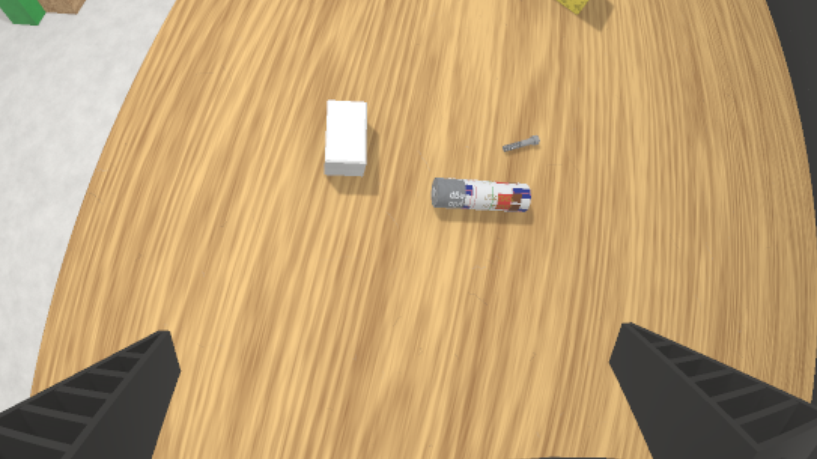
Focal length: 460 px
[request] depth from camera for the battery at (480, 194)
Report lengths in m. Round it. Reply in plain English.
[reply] From the lens, the battery at (480, 194) is about 0.31 m away.
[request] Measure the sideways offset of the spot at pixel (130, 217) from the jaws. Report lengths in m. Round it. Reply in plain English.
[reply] Lining my fingers up with the spot at pixel (130, 217) takes a sideways move of 0.18 m to the left.
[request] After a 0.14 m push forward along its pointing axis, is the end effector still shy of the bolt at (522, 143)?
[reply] yes
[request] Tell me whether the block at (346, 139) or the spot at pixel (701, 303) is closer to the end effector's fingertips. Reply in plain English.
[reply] Between the block at (346, 139) and the spot at pixel (701, 303), my fingertips are closest to the block at (346, 139).
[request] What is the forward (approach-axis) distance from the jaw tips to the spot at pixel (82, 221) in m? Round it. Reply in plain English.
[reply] The fingertips would draw level with the spot at pixel (82, 221) after a forward move of 0.20 m.
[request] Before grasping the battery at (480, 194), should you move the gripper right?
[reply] yes
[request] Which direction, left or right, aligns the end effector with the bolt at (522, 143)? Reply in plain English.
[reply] With respect to the fingers, the bolt at (522, 143) is located on the right.
